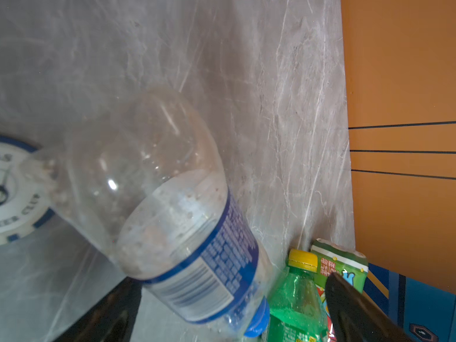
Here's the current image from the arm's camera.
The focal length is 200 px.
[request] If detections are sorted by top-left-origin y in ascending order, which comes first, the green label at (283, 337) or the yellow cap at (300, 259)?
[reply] the yellow cap
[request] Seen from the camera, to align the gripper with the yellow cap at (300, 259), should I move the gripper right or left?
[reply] right
